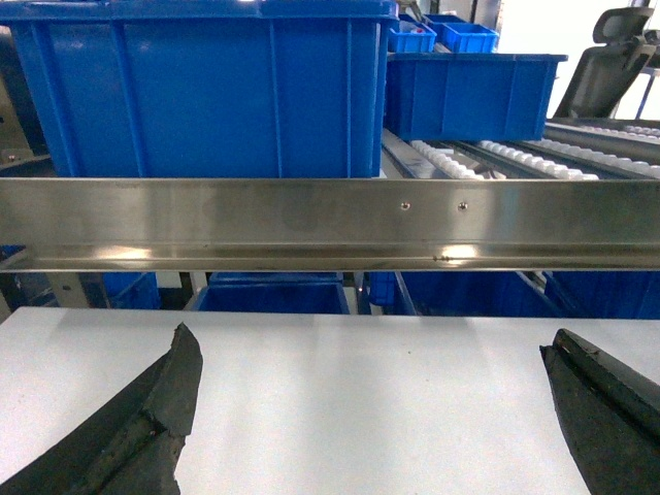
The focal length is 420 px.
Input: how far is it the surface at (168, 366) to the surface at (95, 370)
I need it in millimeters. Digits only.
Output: 426
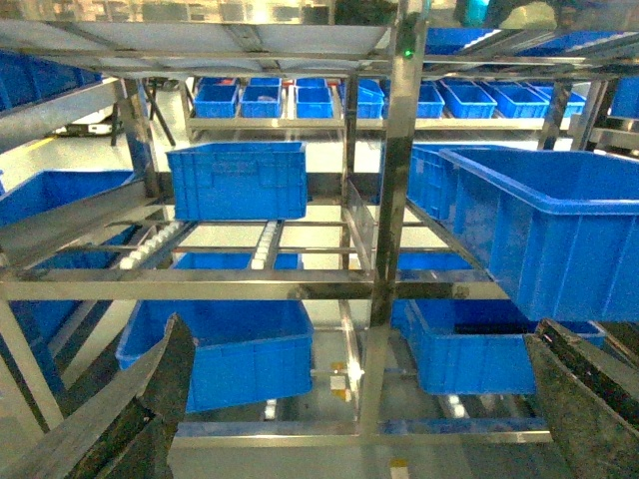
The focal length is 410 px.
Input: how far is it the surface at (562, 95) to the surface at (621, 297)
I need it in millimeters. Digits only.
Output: 946
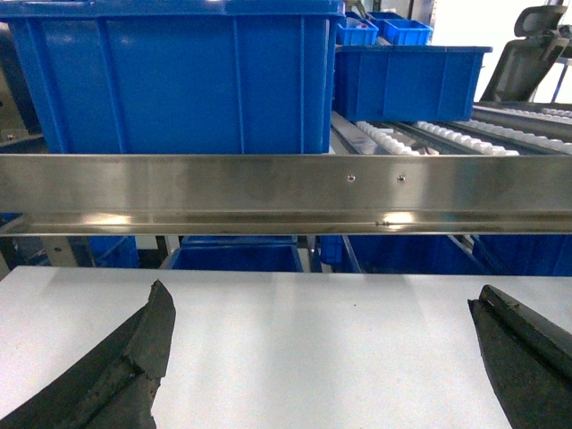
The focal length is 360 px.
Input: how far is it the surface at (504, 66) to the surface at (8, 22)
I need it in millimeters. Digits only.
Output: 2283
